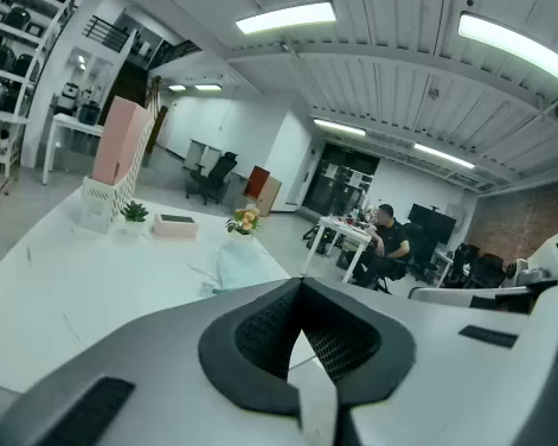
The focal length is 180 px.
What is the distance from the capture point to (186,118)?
14.246ft

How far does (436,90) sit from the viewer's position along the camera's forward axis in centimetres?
135.9

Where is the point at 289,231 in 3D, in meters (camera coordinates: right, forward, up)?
(0.211, 3.599, -0.181)

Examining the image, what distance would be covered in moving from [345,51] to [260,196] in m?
2.804

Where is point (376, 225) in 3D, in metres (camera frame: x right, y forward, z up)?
(1.261, 2.145, -0.071)

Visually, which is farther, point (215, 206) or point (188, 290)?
point (215, 206)

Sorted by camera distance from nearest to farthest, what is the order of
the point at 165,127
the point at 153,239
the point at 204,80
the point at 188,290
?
the point at 188,290 → the point at 153,239 → the point at 204,80 → the point at 165,127

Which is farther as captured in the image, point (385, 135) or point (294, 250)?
point (385, 135)

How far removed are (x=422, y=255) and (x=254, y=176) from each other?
13.333 feet

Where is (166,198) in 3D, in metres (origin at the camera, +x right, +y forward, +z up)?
(-1.795, 2.627, 0.331)

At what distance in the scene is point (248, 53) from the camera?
2.163 m

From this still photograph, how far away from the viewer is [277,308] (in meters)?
0.090

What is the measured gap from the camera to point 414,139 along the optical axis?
2.589 metres

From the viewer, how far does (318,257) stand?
9.320ft

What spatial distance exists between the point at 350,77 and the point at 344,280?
9.386ft

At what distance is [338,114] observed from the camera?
10.812ft

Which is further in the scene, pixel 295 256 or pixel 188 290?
pixel 295 256

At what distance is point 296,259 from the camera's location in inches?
100.82

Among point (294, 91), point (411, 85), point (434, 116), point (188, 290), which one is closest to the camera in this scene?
point (188, 290)

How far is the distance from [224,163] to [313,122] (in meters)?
2.495

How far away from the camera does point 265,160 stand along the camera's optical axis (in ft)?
11.315

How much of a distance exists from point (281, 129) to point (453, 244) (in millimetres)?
4798

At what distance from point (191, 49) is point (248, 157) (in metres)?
3.035
